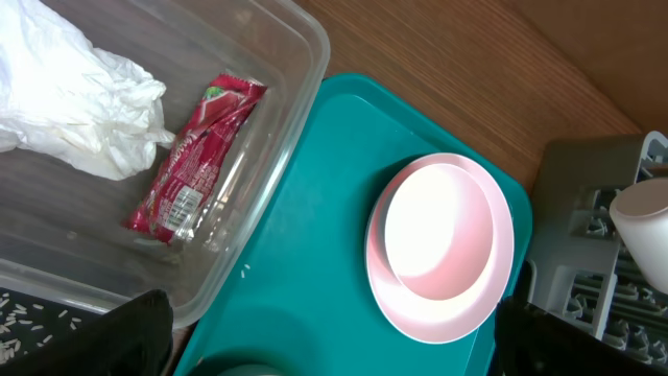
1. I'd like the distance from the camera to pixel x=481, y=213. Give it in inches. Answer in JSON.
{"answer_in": 13.4}
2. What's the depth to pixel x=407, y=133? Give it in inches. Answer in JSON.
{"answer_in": 13.5}
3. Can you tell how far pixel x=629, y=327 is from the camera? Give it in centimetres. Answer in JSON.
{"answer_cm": 35.8}
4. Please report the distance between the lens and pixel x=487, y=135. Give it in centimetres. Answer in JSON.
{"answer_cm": 39.3}
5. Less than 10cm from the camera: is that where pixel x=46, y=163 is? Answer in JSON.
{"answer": false}
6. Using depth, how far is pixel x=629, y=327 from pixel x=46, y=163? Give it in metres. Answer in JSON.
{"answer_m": 0.549}
